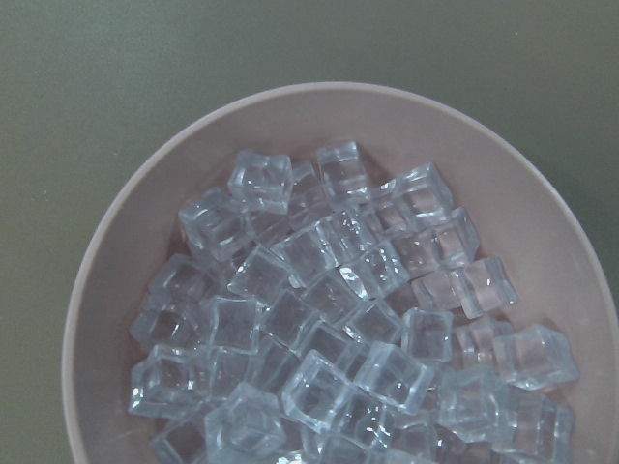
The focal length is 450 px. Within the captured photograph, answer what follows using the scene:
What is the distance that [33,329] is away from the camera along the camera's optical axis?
228 mm

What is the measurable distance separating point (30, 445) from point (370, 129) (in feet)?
0.722

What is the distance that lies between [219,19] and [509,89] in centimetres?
20.6

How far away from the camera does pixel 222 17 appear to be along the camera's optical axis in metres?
0.297

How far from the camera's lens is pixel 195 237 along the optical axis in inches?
7.75

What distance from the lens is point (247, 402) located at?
17.8 centimetres

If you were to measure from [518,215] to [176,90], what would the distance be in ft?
0.681

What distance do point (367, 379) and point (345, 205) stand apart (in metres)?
0.081

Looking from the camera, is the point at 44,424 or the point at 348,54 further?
the point at 348,54

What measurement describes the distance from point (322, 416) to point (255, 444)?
0.094ft

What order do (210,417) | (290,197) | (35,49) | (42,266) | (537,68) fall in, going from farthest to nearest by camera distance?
(537,68) → (35,49) → (42,266) → (290,197) → (210,417)

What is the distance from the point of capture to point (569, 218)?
18.2 centimetres

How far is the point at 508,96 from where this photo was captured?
0.318 m

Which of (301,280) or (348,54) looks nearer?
(301,280)

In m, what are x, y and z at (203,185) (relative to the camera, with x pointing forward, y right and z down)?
(0.196, -0.046, -0.022)

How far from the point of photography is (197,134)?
170mm

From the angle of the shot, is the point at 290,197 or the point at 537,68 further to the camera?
the point at 537,68

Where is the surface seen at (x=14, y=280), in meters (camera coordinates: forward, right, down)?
(0.233, -0.153, 0.024)

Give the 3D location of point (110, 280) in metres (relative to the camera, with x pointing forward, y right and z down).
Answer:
(0.164, -0.073, 0.017)

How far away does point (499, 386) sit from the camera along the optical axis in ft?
0.639

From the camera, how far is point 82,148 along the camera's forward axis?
258mm

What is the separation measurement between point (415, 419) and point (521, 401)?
45 mm

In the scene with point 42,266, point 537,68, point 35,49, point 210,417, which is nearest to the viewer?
point 210,417
